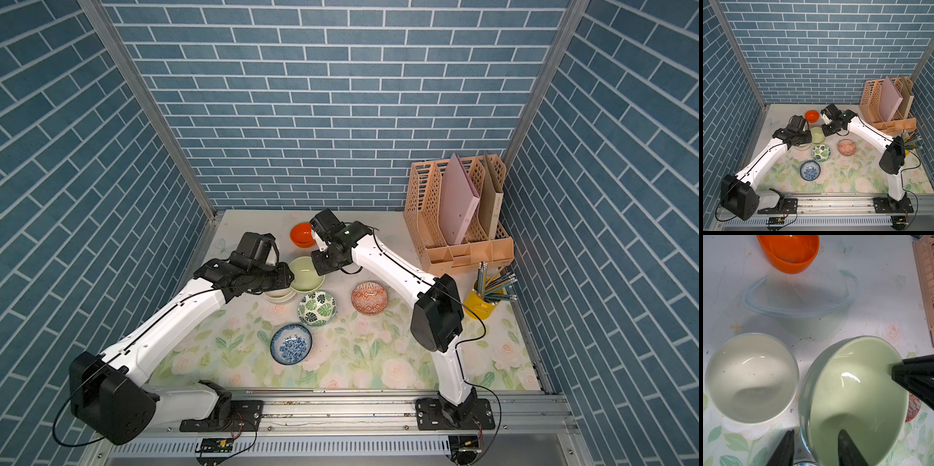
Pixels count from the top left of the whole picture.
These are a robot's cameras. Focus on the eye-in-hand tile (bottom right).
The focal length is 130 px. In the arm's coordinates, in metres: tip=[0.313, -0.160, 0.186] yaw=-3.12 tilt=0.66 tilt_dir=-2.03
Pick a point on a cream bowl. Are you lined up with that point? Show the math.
Cream bowl: pixel (751, 378)
Spot straight below the gripper: (787, 394)
Offset right in the image ≈ -0.063 m
Offset up in the image ≈ 0.032 m
Image right, in the arm's axes = (cos(yaw), sin(yaw)) = (cos(-3.12), sin(-3.12)) = (-1.000, -0.022)
Image up, in the arm's axes = (-sin(yaw), cos(yaw)) = (0.022, -1.000)
Move = offset right × image right + offset up × image up = -0.063 × (-1.000, -0.022) + 0.032 × (0.022, -1.000) = (0.064, -0.031) m
Target = tip + move = (0.313, -0.160) + (0.064, -0.031) = (0.377, -0.191) m
Length of the move = √(0.064² + (-0.031)²) = 0.071 m
Lined up (within 0.02 m)? 0.071 ≥ 0.02, so no
